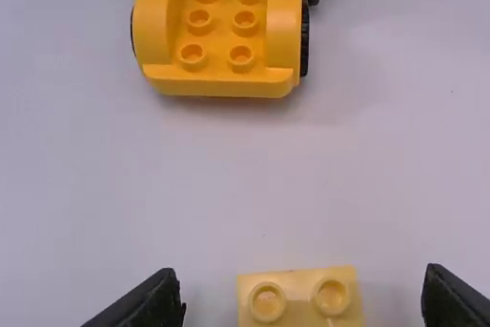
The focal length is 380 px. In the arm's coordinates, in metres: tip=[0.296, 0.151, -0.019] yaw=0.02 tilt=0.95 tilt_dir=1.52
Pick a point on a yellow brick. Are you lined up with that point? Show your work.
Yellow brick: at (303, 322)
Going straight down, the gripper lands at: (301, 289)
Gap right in the picture ≈ 0.001 m
Gap up in the picture ≈ -0.008 m
Picture right, in the arm's axes = (cos(yaw), sin(yaw)) = (cos(0.02), sin(0.02)) = (1.000, 0.020)
Picture up, in the arm's axes = (-sin(yaw), cos(yaw)) = (-0.020, 1.000)
Move = gap right × picture right + gap up × picture up = 0.001 × (1.000, 0.020) + (-0.008) × (-0.020, 1.000) = (0.001, -0.008) m
New position = tip + move = (0.296, 0.151) + (0.001, -0.008) = (0.297, 0.143) m
Length of the move = √(0.001² + (-0.008)²) = 0.008 m
Lined up (within 0.02 m)? 0.008 < 0.02, so yes
